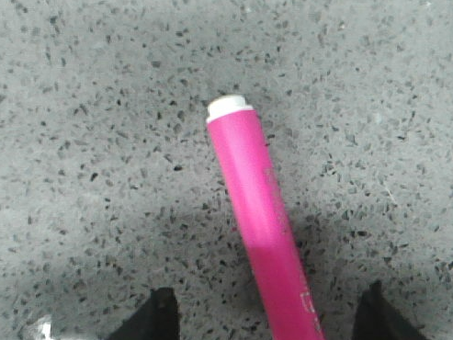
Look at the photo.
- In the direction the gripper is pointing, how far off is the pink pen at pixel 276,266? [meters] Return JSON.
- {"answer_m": 0.021}
